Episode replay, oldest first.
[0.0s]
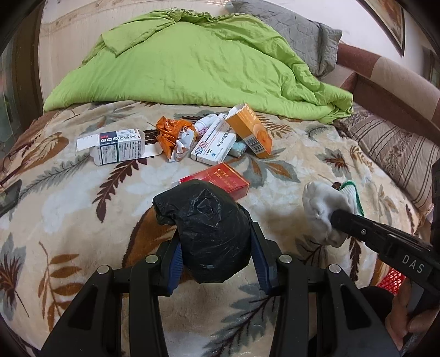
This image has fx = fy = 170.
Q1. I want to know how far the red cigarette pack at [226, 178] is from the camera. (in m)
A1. It's 0.220 metres away.

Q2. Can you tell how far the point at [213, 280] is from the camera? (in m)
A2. Close to 0.096 metres.

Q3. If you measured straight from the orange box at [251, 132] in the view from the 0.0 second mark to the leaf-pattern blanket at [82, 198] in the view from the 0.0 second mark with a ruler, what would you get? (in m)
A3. approx 0.279 metres

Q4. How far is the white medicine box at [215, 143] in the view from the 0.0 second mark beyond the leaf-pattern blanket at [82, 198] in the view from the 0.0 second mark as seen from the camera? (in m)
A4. Approximately 0.106 metres.

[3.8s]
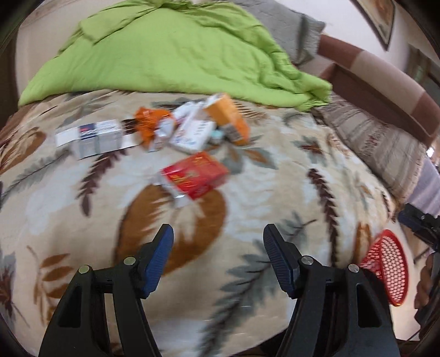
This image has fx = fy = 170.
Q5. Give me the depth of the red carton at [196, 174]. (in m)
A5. Roughly 0.212 metres.

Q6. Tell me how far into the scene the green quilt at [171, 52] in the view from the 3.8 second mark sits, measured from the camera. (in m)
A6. Somewhere near 0.408 metres.

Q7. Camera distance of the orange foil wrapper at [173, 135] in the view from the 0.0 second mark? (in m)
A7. 0.252 metres from the camera.

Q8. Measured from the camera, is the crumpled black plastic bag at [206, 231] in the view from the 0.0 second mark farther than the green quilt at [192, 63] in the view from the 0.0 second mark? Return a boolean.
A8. False

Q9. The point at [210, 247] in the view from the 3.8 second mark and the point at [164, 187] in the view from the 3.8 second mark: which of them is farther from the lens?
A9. The point at [164, 187] in the view from the 3.8 second mark is further away.

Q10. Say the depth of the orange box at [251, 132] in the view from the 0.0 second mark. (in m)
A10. The depth is 0.274 metres.

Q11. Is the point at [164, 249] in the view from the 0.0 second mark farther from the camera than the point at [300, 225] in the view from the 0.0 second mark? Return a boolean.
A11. False

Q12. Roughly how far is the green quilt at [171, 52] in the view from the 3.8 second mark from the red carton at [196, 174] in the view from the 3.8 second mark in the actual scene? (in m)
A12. Just about 0.472 metres.

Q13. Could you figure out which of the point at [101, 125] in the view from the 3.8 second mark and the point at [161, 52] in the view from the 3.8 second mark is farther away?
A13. The point at [161, 52] in the view from the 3.8 second mark sits farther back.

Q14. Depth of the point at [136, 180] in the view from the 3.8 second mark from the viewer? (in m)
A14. Around 0.204 metres.

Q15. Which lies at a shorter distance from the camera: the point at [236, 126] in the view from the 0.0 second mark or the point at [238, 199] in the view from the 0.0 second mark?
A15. The point at [238, 199] in the view from the 0.0 second mark is closer.

